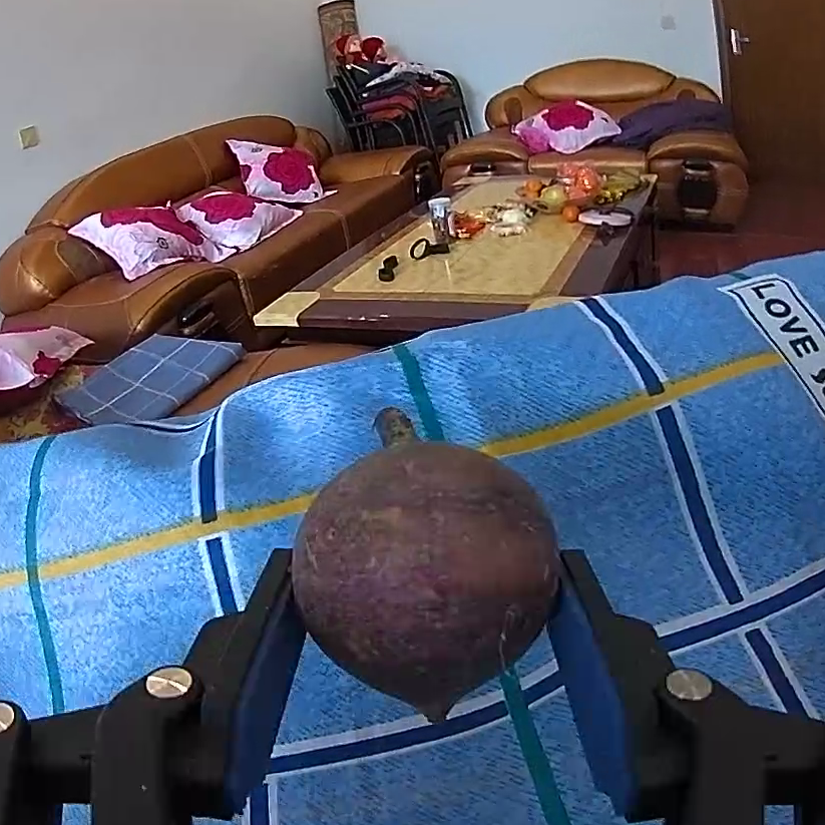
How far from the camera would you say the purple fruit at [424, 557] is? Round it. About 4 inches
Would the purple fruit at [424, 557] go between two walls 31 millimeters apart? No
